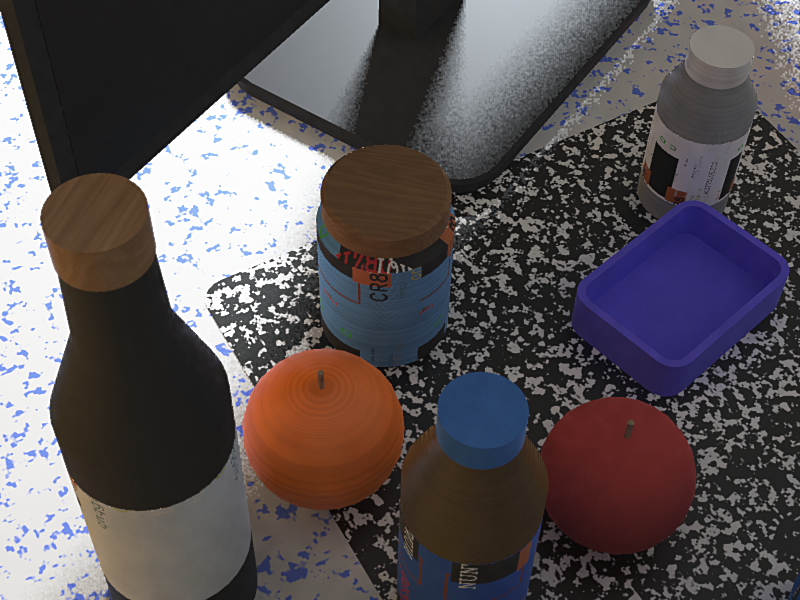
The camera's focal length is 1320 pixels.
Comparing the bottle at 142,408 with the tray at 678,297, the nearer to the camera is the bottle.
Comparing the spot at 235,369 with the spot at 341,441, the nearer to the camera is the spot at 341,441.
Comparing the spot at 566,395 with the spot at 532,67, the nearer to the camera is the spot at 566,395.
Comparing the spot at 454,525 with the spot at 337,503, the nearer to the camera is the spot at 454,525.
Seen from the camera, the spot at 358,298 lies at a depth of 0.576 m.
As the crow flies, the tray at 678,297 to the spot at 341,441 is 0.206 m.
